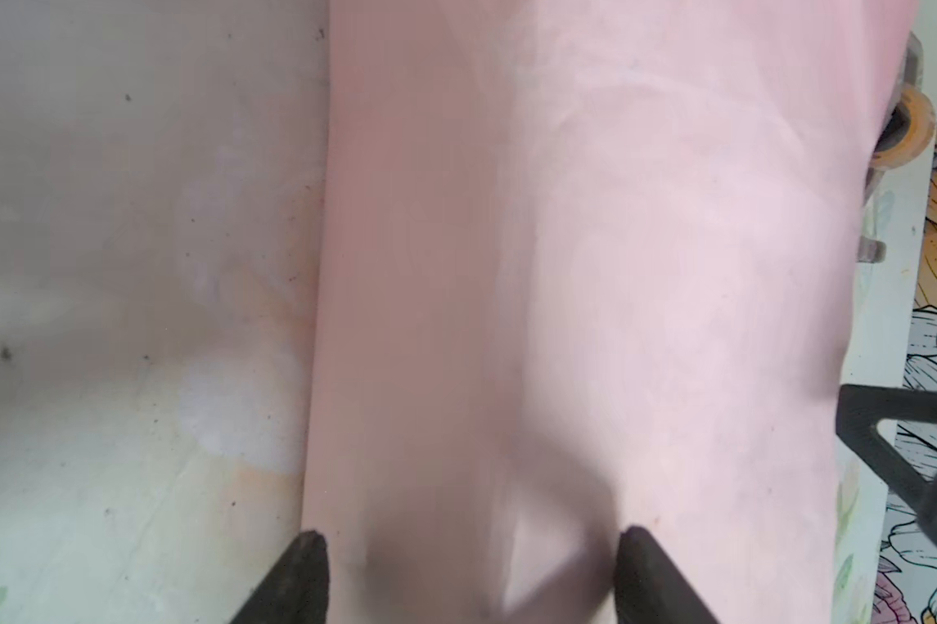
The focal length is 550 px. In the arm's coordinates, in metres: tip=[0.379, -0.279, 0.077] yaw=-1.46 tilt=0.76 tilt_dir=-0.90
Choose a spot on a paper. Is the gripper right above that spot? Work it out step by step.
Paper: at (645, 204)
Going straight down, the gripper lands at: (471, 569)
Error right in the image ≈ 0.017 m
Error up in the image ≈ 0.057 m
Image right, in the arm's axes = (cos(yaw), sin(yaw)) = (cos(-1.46), sin(-1.46)) = (0.111, -0.994)
Image up, in the arm's axes = (-sin(yaw), cos(yaw)) = (0.994, 0.111)
Move = error right × image right + error up × image up = 0.017 × (0.111, -0.994) + 0.057 × (0.994, 0.111) = (0.059, -0.011) m
New position = tip + move = (0.379, -0.279) + (0.059, -0.011) = (0.438, -0.290) m
Length of the move = √(0.059² + (-0.011)²) = 0.060 m
Lined up (within 0.02 m)? 0.060 ≥ 0.02, so no
